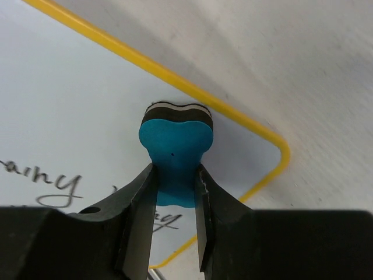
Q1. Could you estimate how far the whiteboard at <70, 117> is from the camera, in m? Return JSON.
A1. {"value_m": 0.14}

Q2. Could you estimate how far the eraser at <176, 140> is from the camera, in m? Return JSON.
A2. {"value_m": 0.12}

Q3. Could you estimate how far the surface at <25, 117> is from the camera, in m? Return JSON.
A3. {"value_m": 0.14}

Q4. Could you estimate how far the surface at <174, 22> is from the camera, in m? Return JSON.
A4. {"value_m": 0.18}

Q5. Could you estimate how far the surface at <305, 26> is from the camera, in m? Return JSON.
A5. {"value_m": 0.14}

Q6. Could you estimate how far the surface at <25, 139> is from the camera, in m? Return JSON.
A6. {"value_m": 0.15}

